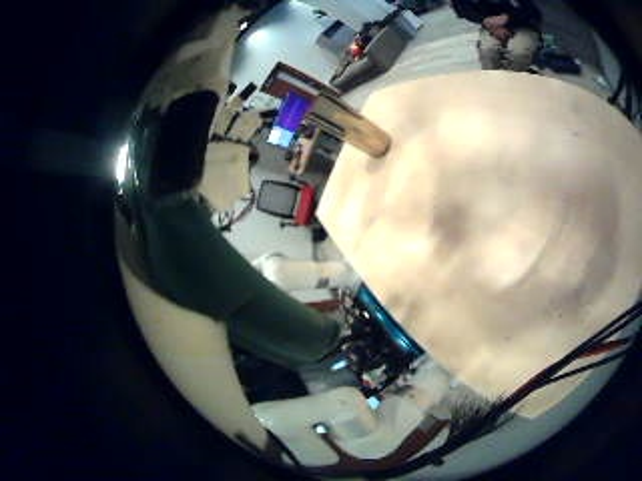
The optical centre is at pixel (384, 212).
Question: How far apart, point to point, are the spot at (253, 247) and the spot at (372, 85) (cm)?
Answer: Around 344.3 centimeters

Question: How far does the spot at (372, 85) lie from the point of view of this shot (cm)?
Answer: Around 235.7 centimeters

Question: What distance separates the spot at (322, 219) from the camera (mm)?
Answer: Around 739 millimeters

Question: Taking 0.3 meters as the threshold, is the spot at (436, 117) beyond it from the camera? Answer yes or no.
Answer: Yes

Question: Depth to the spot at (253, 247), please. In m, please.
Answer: Around 1.663 meters

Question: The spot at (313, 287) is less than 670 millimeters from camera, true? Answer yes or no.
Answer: Yes

